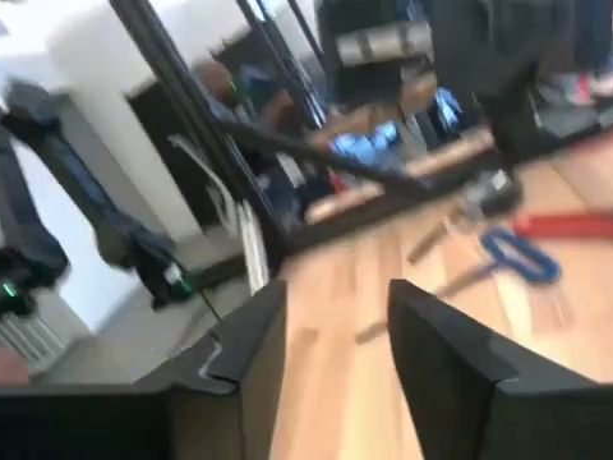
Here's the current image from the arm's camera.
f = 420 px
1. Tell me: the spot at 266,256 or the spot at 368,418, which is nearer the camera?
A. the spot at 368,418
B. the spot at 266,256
A
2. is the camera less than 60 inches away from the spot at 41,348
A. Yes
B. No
B
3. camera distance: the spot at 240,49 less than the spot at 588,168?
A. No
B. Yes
A
